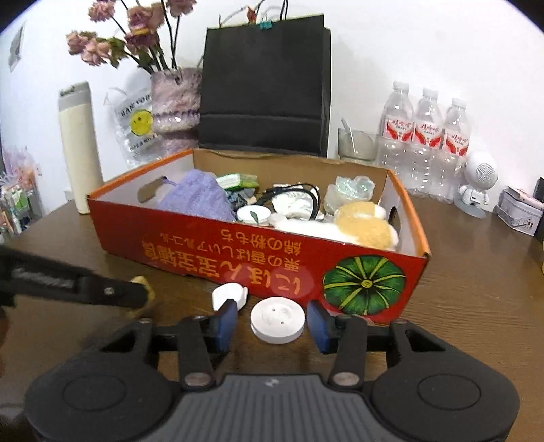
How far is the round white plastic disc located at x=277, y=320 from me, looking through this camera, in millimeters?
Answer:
approximately 179 mm
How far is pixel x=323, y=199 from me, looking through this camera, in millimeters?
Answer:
approximately 354 mm
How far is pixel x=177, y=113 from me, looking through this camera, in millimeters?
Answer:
approximately 456 mm
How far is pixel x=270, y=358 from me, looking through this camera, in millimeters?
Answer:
approximately 160 mm
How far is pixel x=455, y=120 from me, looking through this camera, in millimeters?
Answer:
approximately 353 mm
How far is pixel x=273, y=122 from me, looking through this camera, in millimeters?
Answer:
approximately 415 mm
